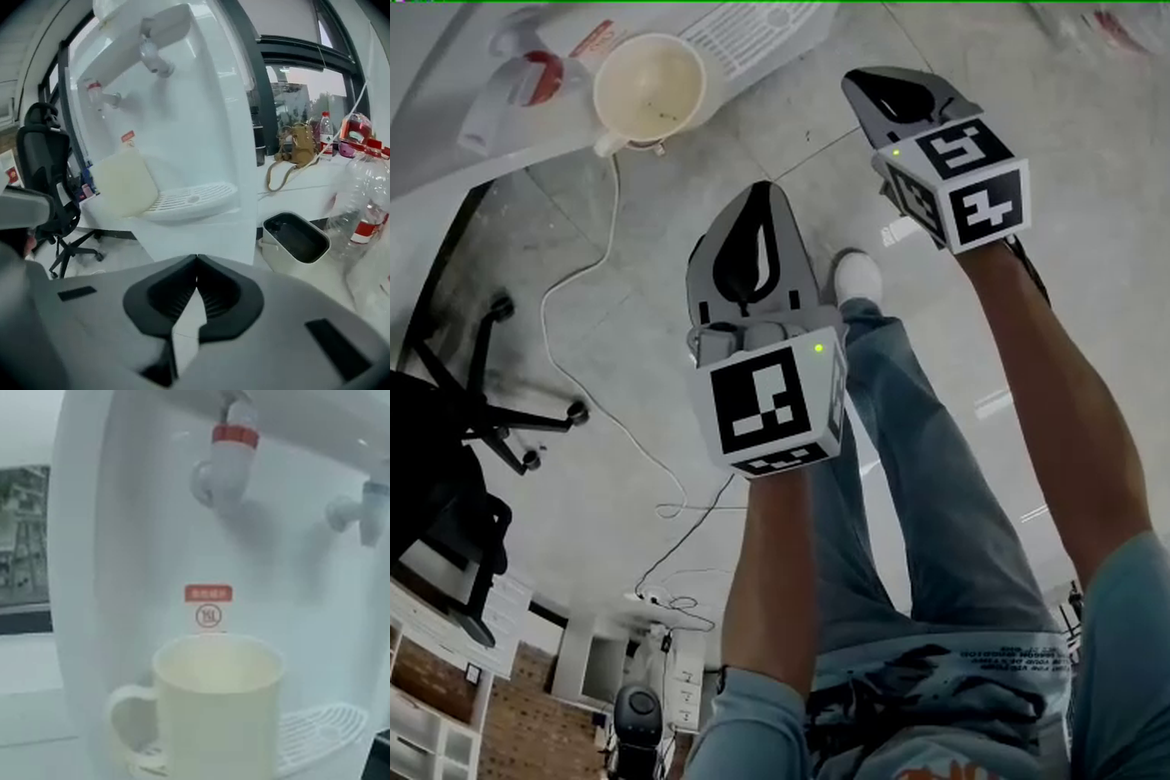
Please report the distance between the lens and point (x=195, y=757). Along the camera's viewing axis, point (x=195, y=757) is 152 mm out.
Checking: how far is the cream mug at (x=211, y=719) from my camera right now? The cream mug at (x=211, y=719) appears at a camera distance of 142 mm.
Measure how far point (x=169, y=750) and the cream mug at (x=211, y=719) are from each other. Straight-line distance, point (x=169, y=750) to the cream mug at (x=211, y=719): 45 mm.
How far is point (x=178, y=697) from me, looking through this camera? The distance from the camera to point (x=178, y=697) is 147 mm.
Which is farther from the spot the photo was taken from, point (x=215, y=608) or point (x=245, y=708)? Comparing point (x=245, y=708) and point (x=215, y=608), the more distant object is point (x=215, y=608).
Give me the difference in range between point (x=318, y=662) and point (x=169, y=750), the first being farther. The depth of point (x=318, y=662) minus the depth of point (x=169, y=750) comes out to 77 mm.
